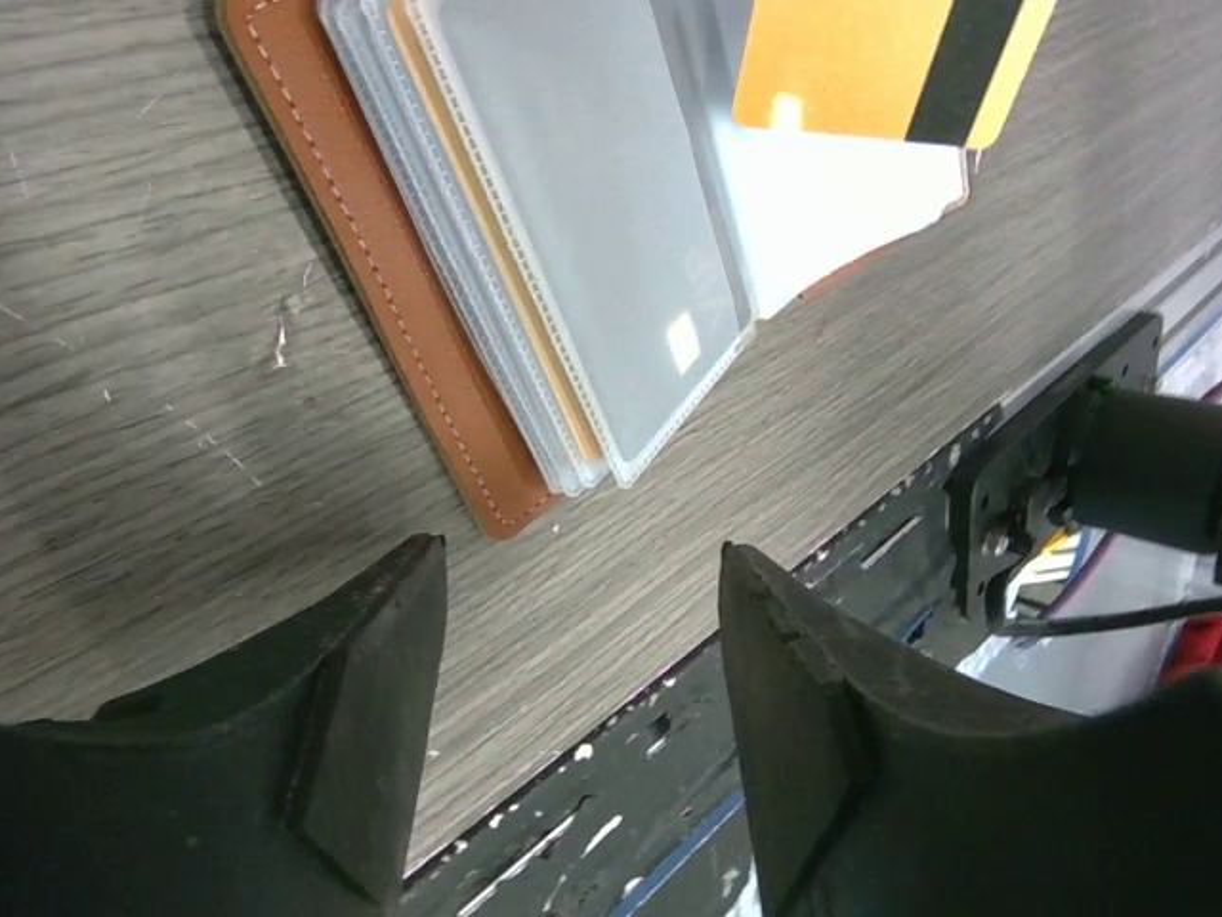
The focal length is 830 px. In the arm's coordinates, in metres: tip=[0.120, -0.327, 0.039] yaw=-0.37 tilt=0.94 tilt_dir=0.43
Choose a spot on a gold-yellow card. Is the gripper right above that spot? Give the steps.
Gold-yellow card: pixel (865, 67)
Spot straight below the gripper: (504, 532)
Offset right in the image ≈ 0.053 m
Offset up in the image ≈ 0.087 m
Image right, in the arm's axes = (cos(yaw), sin(yaw)) = (cos(-0.37), sin(-0.37)) = (0.932, -0.362)
Image up, in the arm's axes = (-sin(yaw), cos(yaw)) = (0.362, 0.932)
Move = offset right × image right + offset up × image up = 0.053 × (0.932, -0.362) + 0.087 × (0.362, 0.932) = (0.081, 0.062) m
Target = tip + move = (0.120, -0.327) + (0.081, 0.062) = (0.201, -0.265) m
Distance to move = √(0.081² + 0.062²) = 0.102 m
Lined up (within 0.02 m)? 0.102 ≥ 0.02, so no
